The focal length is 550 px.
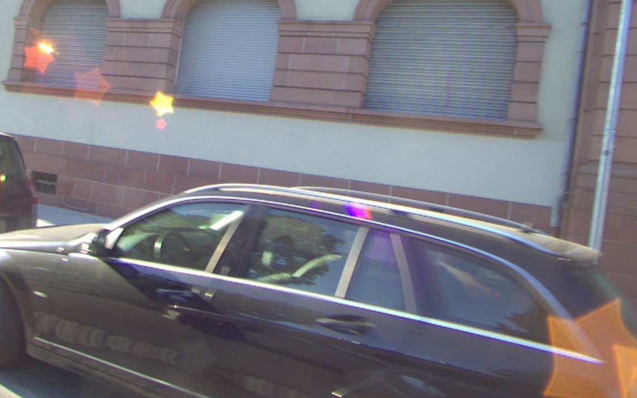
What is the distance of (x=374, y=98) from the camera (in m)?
10.0

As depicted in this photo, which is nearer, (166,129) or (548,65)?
(548,65)

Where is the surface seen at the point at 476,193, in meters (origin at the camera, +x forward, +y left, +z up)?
(9.24, -2.45, 0.09)

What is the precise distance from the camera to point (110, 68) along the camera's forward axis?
36.7ft

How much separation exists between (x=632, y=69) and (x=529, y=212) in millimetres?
2324

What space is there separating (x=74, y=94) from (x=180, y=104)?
9.00 ft

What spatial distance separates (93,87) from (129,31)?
5.31 feet

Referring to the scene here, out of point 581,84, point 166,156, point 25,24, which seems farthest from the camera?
point 25,24

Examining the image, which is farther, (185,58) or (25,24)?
(25,24)

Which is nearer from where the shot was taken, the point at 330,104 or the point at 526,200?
the point at 526,200

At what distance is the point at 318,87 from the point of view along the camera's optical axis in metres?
9.90

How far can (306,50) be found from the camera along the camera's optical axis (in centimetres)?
999

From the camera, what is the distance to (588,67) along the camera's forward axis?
850cm

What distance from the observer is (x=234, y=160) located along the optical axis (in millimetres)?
10387

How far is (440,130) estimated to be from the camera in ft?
30.6

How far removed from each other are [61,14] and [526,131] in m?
10.2

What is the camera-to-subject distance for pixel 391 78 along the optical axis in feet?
32.6

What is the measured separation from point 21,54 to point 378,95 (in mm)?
8303

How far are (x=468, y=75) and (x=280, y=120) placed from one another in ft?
10.7

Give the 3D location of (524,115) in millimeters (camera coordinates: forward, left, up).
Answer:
(8968, -3089, 1239)

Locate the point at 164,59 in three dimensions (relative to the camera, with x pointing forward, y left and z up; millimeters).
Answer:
(10803, 3114, 2741)

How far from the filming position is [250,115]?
10.3 m

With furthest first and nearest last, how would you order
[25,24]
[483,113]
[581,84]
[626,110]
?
1. [25,24]
2. [483,113]
3. [581,84]
4. [626,110]
